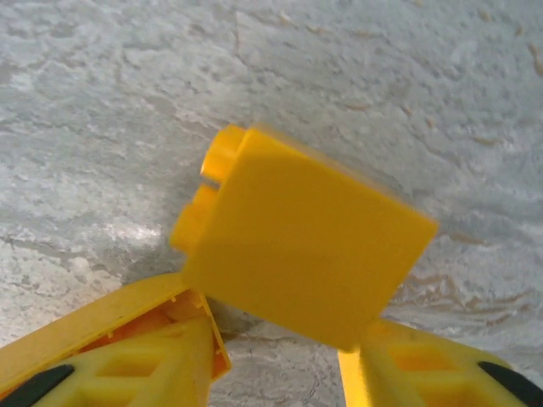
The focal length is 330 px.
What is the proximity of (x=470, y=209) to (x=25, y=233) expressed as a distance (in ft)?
0.405

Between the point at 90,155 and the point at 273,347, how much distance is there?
0.077 m

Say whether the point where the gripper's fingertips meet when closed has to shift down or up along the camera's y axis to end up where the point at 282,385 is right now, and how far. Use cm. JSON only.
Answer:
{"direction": "down", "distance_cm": 2.4}

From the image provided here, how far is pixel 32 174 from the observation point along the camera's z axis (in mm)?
87

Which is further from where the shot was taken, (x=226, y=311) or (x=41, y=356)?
(x=226, y=311)

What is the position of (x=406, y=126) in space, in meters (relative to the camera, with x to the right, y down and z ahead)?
(0.034, -0.020, 0.084)

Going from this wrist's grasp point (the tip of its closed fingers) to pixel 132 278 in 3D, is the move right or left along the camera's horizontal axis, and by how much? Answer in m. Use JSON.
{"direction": "left", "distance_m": 0.042}

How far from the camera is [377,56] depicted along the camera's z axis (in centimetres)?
7.9

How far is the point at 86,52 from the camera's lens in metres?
0.078

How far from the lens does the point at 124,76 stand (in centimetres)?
8.0

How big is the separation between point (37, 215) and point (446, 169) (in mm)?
111

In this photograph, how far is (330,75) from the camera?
0.080 m

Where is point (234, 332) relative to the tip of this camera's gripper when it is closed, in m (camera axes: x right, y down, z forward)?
(-0.013, 0.005, 0.009)

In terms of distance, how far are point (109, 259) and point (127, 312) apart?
0.073 ft

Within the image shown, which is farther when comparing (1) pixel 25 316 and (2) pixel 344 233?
(1) pixel 25 316

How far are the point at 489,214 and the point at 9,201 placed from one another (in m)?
0.131

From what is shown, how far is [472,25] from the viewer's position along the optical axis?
0.077 metres

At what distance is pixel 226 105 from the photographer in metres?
0.082

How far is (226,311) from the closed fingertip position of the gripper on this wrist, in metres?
0.017

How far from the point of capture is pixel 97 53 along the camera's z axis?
7.8cm

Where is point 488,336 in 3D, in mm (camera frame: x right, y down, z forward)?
(68, 42, 103)

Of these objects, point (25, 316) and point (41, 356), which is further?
point (25, 316)

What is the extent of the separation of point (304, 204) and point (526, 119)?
6.5 cm

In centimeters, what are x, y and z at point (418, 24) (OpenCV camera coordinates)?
(3.4, -4.2, 7.7)

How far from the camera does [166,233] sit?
92 mm
